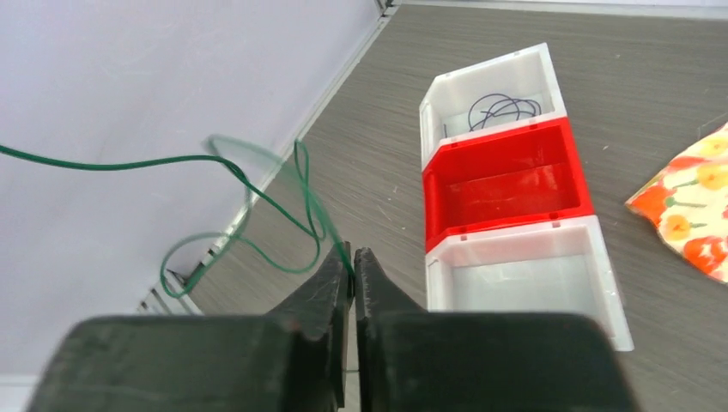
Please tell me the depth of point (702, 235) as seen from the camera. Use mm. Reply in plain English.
The depth is 348 mm.
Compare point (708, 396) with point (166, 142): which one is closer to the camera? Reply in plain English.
Point (708, 396) is nearer the lens.
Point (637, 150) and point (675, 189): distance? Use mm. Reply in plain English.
86 mm
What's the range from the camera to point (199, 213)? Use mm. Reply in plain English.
Close to 711 mm.
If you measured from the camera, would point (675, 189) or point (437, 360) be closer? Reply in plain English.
Closer: point (437, 360)
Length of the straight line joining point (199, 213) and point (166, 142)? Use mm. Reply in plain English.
They're about 150 mm apart.
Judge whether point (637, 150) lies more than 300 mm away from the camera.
yes
